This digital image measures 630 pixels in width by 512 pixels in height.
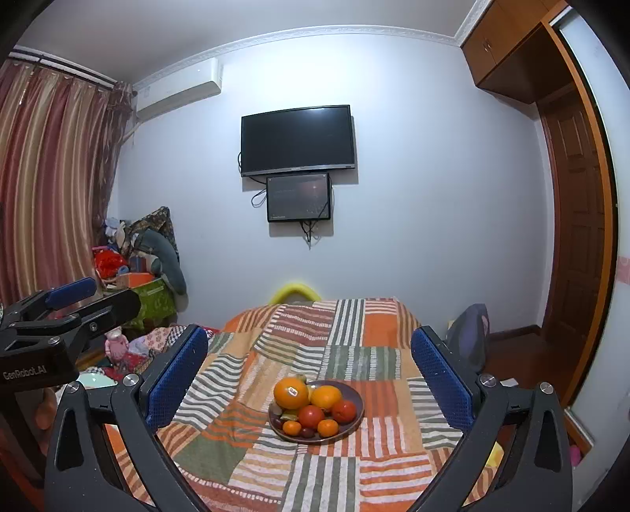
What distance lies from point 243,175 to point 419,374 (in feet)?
4.613

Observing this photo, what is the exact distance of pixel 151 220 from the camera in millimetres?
1509

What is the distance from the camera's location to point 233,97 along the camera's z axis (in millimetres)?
1415

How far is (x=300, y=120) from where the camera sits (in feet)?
4.363

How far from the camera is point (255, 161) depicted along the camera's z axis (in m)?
1.403

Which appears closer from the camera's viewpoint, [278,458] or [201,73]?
[278,458]

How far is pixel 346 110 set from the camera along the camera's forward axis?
128.3cm

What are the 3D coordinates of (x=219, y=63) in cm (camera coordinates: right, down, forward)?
(-68.0, -152.5, 132.3)

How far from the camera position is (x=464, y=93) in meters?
1.178

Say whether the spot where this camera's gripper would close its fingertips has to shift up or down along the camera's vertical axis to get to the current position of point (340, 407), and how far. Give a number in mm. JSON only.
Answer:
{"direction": "down", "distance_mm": 229}

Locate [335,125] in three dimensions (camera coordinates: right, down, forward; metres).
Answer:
(0.167, -0.824, 1.309)

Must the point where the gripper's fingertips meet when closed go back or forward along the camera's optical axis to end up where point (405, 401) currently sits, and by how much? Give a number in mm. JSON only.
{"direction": "forward", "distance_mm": 290}

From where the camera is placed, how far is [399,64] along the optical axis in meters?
1.218

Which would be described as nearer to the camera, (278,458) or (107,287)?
(278,458)

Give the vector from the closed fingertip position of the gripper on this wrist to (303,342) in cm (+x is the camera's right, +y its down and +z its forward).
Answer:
(-1.5, 20.7, 57.1)

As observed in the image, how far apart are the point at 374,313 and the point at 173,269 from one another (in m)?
1.409

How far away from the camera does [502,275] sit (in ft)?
4.456

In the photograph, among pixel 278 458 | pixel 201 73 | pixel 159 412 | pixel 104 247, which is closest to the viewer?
pixel 159 412

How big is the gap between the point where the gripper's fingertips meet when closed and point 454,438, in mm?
421

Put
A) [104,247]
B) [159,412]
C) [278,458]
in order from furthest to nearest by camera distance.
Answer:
[104,247]
[278,458]
[159,412]

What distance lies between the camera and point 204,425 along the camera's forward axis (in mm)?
364

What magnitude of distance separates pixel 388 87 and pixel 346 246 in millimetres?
1145

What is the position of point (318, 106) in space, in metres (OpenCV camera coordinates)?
(0.066, -0.967, 1.303)

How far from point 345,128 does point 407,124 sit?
1.388ft

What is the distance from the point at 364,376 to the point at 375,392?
110mm

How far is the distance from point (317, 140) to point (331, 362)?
4.025 ft
